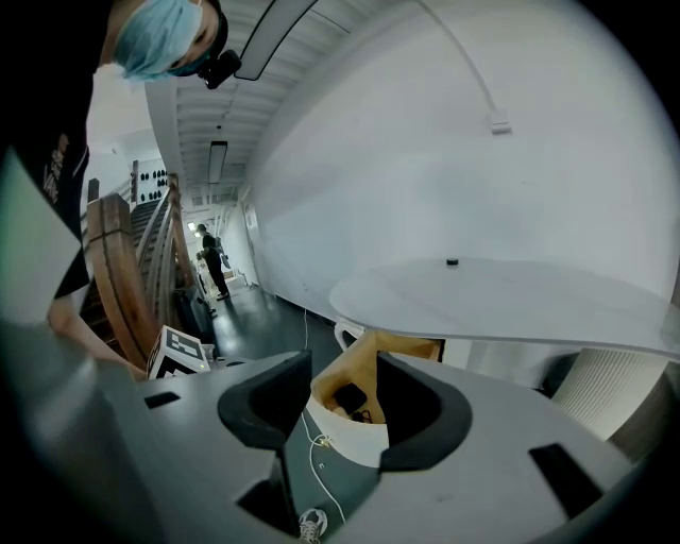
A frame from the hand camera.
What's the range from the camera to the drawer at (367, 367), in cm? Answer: Around 44.8 centimeters
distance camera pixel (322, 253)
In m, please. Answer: Around 1.383 meters
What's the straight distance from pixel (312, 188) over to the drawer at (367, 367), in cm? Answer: Around 132.4 centimeters
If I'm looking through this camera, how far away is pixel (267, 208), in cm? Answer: Around 203.4 centimeters
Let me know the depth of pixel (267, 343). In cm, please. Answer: Around 150.7 centimeters
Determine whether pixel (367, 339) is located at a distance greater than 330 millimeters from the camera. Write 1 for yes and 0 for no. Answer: 1
